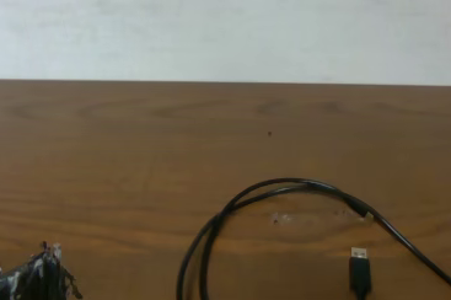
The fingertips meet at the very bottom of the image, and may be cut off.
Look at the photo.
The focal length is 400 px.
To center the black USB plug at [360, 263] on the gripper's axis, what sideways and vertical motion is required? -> 8.1 centimetres right; 14.3 centimetres down.
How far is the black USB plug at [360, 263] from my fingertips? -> 23.6 centimetres.
